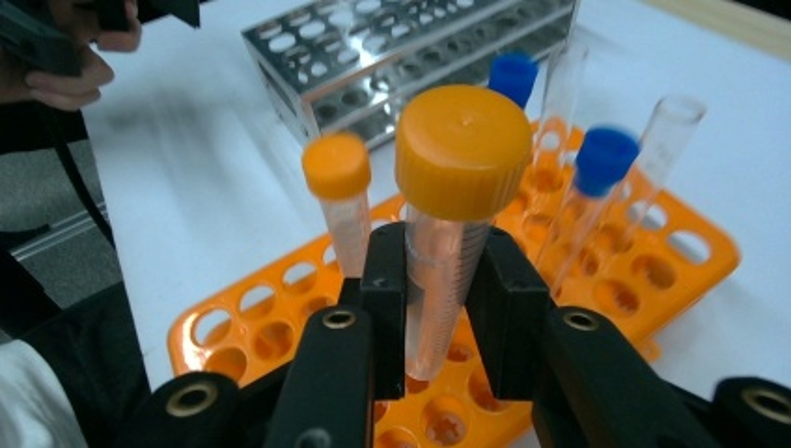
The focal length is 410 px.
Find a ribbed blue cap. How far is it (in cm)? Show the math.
Position in the image: (610, 148)
Endpoints: (586, 195), (619, 129)
Size in the image = √((619 − 586)² + (195 − 129)²) = 74 px
Actual size ≈ 2.1 cm
Depth = focal length × actual size / size in the image = 410 × 2.1 / 74 = 11.6 cm
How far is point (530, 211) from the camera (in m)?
0.203
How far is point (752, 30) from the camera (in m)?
0.378
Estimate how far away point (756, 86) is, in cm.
30.5
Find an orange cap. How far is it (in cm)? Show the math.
Position in the image: (465, 131)
Endpoints: (396, 153), (530, 153)
Size in the image = 530 − 396 = 134 px
Actual size ≈ 1.9 cm
Depth = focal length × actual size / size in the image = 410 × 1.9 / 134 = 5.8 cm
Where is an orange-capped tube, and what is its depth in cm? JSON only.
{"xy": [336, 167], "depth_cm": 12.0}
